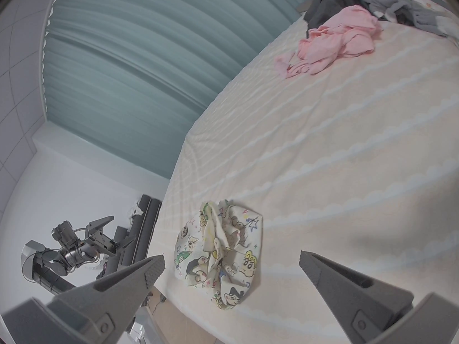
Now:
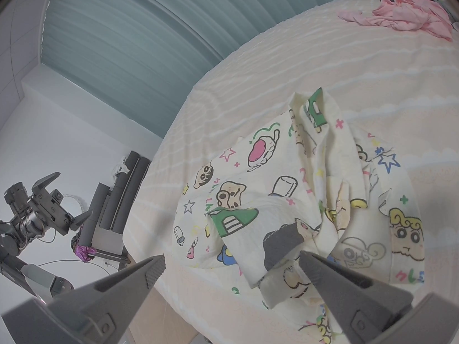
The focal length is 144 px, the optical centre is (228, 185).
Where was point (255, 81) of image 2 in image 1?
[216, 151]
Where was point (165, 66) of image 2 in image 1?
[160, 120]
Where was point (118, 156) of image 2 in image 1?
[131, 200]
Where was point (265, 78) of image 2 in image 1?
[221, 150]
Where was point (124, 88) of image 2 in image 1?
[128, 142]
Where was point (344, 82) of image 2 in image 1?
[252, 162]
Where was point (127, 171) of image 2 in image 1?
[141, 213]
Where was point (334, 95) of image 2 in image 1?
[244, 175]
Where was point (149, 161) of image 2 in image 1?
[159, 202]
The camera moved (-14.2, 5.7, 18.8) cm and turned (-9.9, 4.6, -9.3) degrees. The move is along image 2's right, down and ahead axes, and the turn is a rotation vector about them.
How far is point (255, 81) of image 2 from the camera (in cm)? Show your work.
Same point in image 1: (216, 151)
Lens distortion: too large to triangulate
Depth by eye ≈ 36.3 cm
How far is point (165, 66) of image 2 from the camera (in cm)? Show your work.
Same point in image 1: (160, 120)
Lens distortion: too large to triangulate
Depth by eye ≈ 116.8 cm
